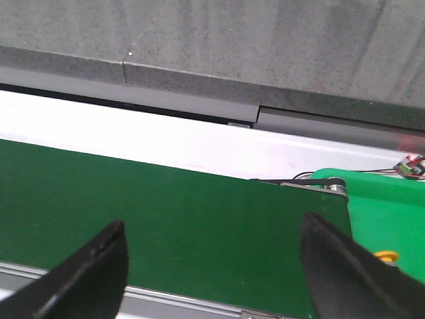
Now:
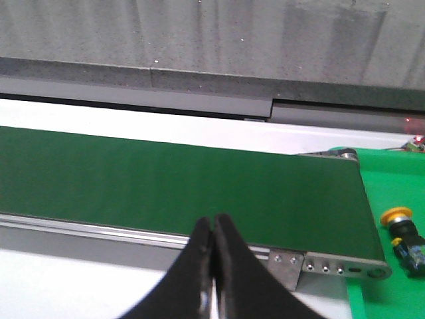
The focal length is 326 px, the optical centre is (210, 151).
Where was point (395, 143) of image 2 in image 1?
[388, 162]
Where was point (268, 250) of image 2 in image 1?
[240, 310]
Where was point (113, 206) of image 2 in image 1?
[66, 248]
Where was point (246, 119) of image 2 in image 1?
[229, 124]
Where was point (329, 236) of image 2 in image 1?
[308, 296]
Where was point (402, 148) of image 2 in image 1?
[395, 169]
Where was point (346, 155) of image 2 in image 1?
[334, 187]
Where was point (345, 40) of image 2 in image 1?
[344, 36]
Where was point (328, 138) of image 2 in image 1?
[317, 153]
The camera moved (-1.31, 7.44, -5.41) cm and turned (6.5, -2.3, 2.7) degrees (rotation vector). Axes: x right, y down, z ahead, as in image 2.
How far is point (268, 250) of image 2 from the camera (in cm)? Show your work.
Match in image 1: (240, 310)
Lens distortion: small
With the camera's turn undone = (240, 310) rotated by (-6.5, 2.3, -2.7) degrees = (265, 358)
Shift in y = 358 - 250 = 108 px
Pixels from centre = 358 - 151 = 207 px
Depth = (focal length * move down - pixels from centre * move ahead) / shift = (326 * 7.44 - 207 * (-5.41)) / 108 = (2425.44 - (-1119.87)) / 108 = 3545.31 / 108 = 32.8 cm
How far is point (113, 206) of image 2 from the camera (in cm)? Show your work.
Match in image 1: (66, 248)
Lens distortion: small
With the camera's turn undone = (66, 248) rotated by (-6.5, 2.3, -2.7) degrees = (81, 294)
Shift in y = 294 - 206 = 88 px
Pixels from centre = 294 - 151 = 143 px
Depth = (focal length * move down - pixels from centre * move ahead) / shift = (326 * 7.44 - 143 * (-5.41)) / 88 = (2425.44 - (-773.63)) / 88 = 3199.07 / 88 = 36.4 cm
